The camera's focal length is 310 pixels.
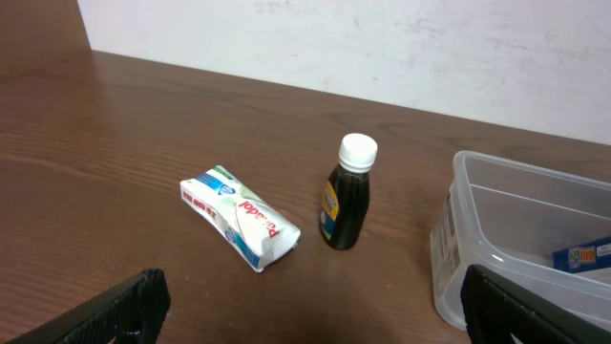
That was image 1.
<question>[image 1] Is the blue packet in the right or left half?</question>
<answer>right</answer>
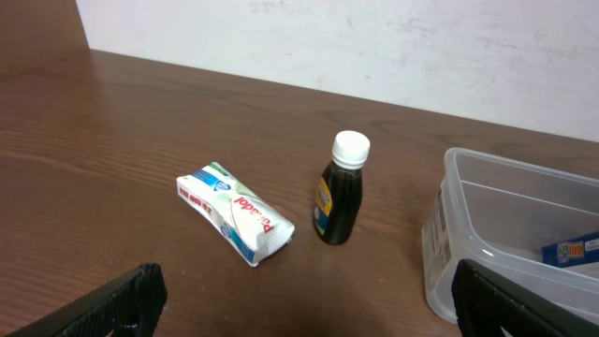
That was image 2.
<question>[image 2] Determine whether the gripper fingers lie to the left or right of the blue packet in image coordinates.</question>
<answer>left</answer>
